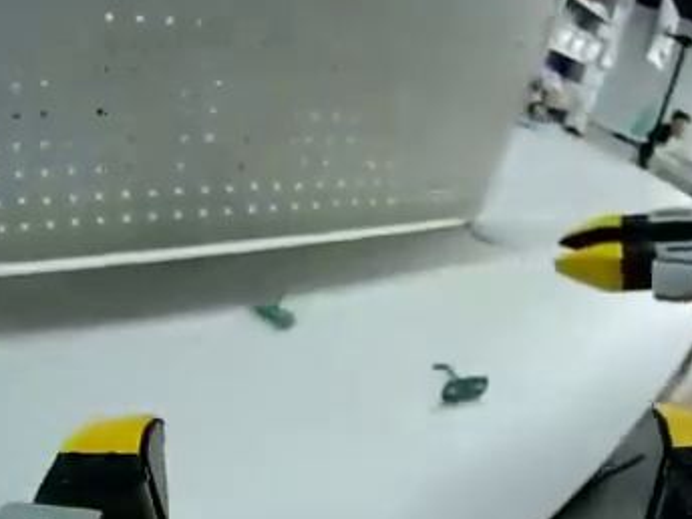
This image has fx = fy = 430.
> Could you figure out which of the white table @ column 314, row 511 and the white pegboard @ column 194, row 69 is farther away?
white pegboard
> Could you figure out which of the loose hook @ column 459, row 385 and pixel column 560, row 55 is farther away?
pixel column 560, row 55
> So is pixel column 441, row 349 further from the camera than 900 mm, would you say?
nope
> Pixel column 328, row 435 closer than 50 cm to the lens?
yep
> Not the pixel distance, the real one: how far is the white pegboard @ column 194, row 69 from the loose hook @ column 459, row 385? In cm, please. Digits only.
34.0
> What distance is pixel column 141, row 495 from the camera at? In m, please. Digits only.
0.074
